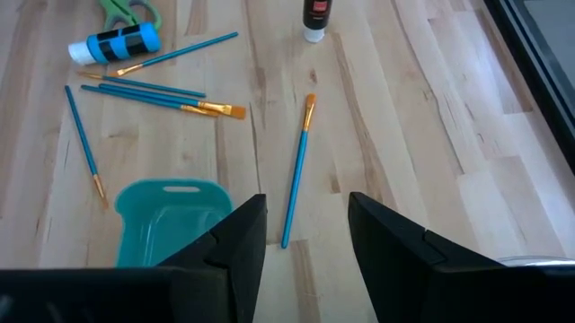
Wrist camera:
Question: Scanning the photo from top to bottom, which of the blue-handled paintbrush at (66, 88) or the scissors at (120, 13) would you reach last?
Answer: the blue-handled paintbrush

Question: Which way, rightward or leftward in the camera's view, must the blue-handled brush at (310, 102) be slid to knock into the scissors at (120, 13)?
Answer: leftward

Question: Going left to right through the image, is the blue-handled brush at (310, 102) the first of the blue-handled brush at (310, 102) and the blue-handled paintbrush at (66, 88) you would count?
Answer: no

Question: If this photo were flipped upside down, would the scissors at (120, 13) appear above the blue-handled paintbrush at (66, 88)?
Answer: no

